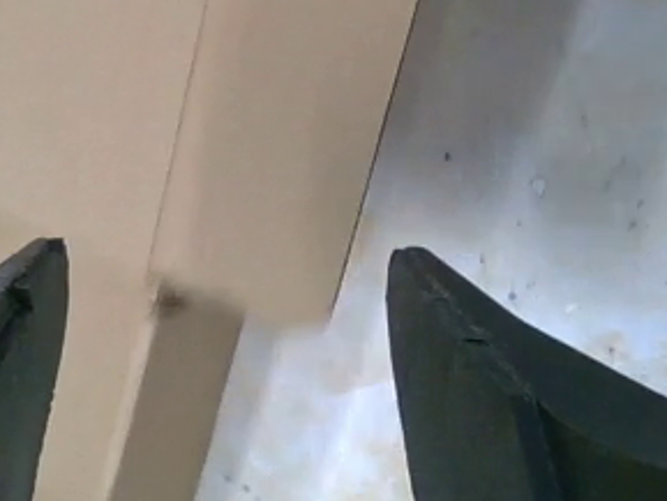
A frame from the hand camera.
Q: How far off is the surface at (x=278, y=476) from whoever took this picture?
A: 298 millimeters
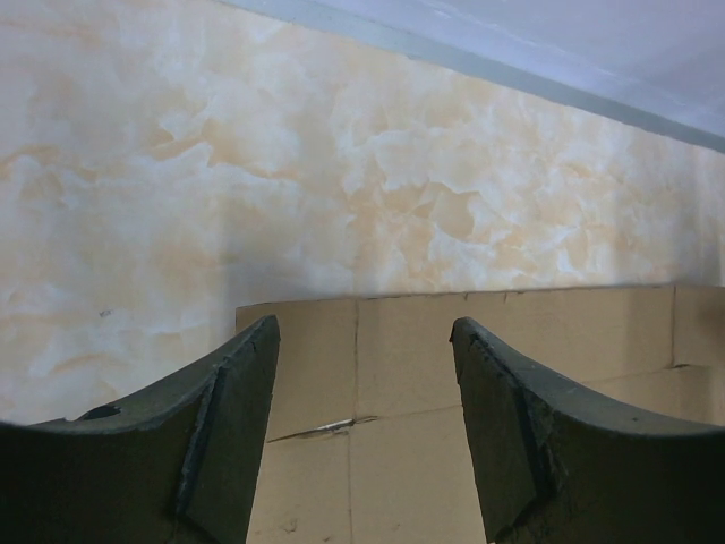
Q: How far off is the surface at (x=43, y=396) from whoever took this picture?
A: 158 millimeters
